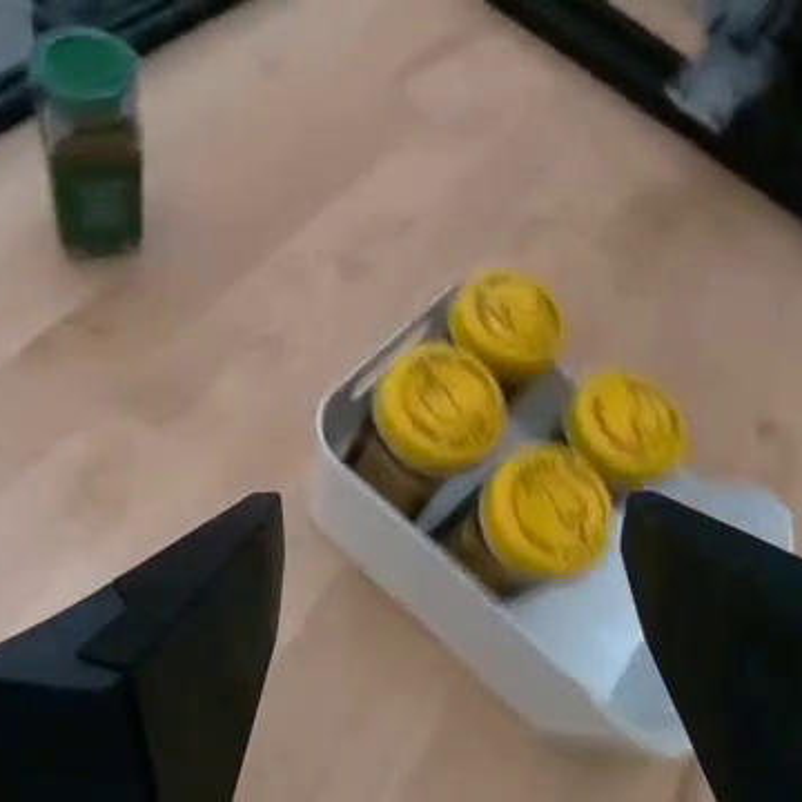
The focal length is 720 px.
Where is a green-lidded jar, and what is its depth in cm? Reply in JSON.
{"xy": [87, 59], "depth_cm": 30.5}
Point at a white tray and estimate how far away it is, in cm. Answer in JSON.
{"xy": [566, 691], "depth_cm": 27.3}
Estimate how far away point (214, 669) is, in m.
0.08
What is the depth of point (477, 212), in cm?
47.8
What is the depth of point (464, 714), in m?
0.33
